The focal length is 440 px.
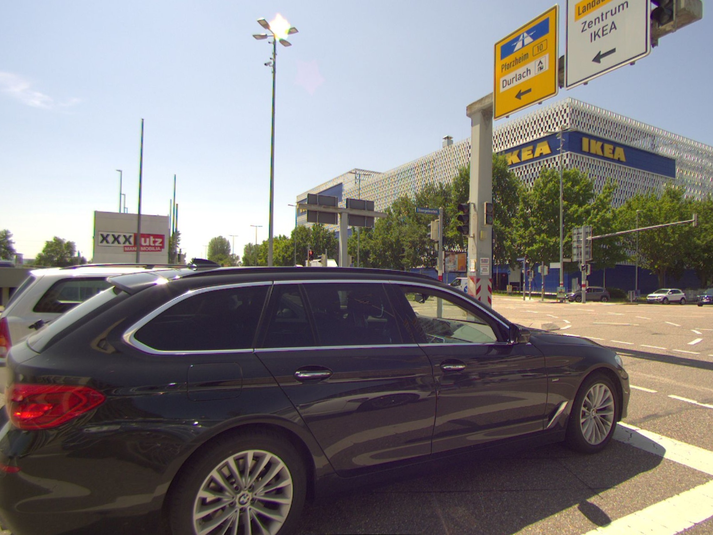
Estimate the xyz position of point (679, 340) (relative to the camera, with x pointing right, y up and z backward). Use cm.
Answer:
(738, -161, -972)

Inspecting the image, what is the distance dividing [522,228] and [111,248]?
43583mm

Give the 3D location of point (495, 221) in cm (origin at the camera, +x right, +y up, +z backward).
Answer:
(1813, 574, -5652)

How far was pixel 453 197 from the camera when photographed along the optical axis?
65.7 metres

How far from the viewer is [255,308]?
245 centimetres

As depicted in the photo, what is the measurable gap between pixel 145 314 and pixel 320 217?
26.3 meters

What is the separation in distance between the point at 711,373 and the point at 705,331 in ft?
21.5

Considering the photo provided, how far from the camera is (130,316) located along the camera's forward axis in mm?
2265

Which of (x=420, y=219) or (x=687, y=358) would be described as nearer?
(x=687, y=358)

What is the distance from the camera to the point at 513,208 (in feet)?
201

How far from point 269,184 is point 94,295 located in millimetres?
21880

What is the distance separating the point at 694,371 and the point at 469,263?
555 centimetres

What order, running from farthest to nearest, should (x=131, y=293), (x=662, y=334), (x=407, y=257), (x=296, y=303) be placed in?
1. (x=407, y=257)
2. (x=662, y=334)
3. (x=296, y=303)
4. (x=131, y=293)

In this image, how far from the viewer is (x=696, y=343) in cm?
931

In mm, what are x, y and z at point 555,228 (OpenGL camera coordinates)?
(24796, 4603, -53689)

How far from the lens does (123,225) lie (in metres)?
33.7

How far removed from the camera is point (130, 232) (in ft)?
111

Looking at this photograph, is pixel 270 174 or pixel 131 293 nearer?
pixel 131 293

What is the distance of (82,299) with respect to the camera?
7.99ft

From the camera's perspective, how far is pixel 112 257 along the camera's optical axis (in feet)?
109

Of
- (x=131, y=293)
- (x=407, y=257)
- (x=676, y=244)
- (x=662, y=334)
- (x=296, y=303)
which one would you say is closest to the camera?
(x=131, y=293)

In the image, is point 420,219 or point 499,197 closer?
point 499,197

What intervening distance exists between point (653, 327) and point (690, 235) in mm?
44278
